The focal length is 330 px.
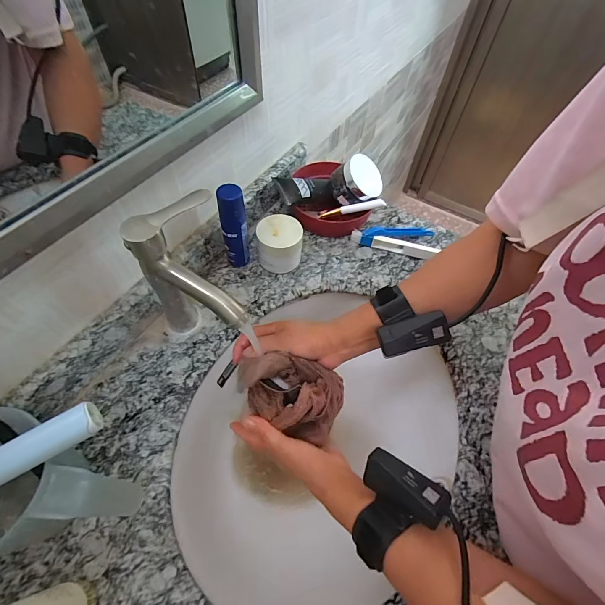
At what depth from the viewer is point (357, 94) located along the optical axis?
734mm

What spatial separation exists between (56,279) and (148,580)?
288mm

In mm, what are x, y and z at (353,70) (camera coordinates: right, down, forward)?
(101, -463, 659)

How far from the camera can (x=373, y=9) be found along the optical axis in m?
0.614

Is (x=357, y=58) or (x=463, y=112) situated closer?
(x=357, y=58)

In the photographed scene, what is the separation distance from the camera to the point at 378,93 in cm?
85.1

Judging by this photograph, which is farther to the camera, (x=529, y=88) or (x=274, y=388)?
(x=529, y=88)

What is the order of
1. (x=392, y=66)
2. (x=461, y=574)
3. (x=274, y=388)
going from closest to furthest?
(x=461, y=574), (x=274, y=388), (x=392, y=66)

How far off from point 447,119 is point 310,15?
1.474 metres

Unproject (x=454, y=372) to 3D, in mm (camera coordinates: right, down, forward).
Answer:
(200, 92, 434)

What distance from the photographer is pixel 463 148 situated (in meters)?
1.735

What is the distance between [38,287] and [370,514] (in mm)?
366

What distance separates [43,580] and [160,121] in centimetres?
78.7

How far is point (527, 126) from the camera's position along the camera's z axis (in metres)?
1.587

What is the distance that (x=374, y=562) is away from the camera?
0.937 ft

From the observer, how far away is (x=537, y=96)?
4.891ft

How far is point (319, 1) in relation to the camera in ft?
1.522

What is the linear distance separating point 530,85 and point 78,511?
6.640 feet

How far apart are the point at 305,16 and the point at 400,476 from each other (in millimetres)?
565

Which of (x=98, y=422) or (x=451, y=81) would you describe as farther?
(x=451, y=81)

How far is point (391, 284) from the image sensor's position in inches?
19.91

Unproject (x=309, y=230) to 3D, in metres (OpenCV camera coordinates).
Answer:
(0.011, -0.119, 0.544)

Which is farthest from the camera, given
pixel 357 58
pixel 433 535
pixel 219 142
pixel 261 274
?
pixel 357 58
